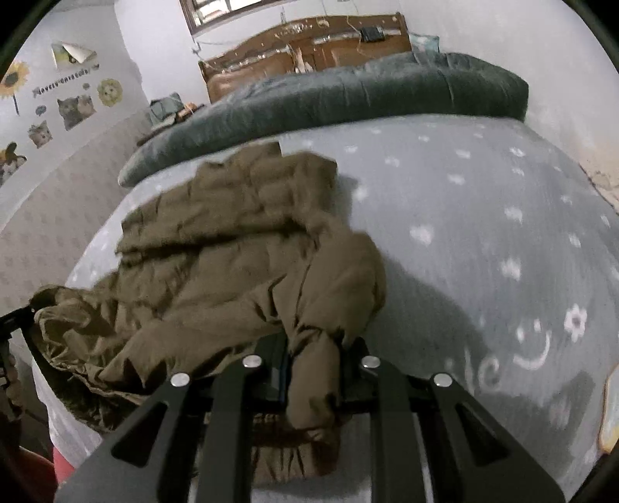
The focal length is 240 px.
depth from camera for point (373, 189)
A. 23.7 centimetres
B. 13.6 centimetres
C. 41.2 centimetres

C

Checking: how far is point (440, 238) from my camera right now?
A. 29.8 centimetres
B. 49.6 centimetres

A

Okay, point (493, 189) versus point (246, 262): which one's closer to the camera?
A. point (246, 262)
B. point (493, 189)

A

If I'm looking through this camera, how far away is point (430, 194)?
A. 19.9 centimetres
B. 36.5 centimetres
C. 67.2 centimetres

B

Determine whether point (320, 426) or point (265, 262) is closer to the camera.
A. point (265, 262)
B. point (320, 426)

B

